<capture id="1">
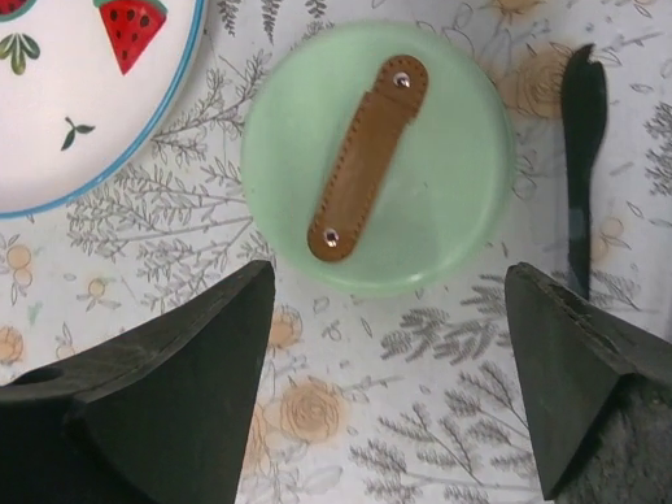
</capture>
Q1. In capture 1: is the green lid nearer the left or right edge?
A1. right

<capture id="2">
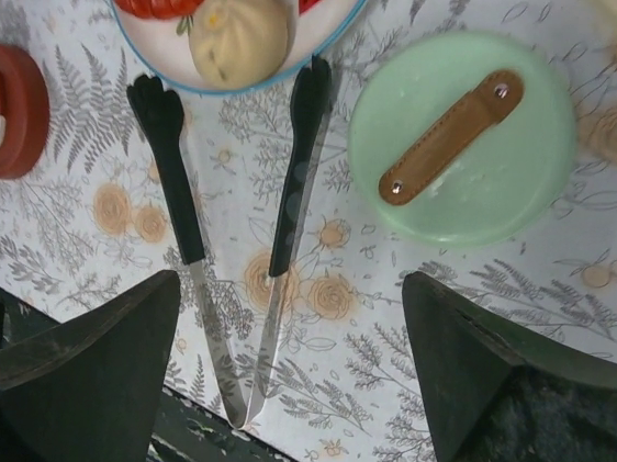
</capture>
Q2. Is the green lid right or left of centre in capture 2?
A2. right

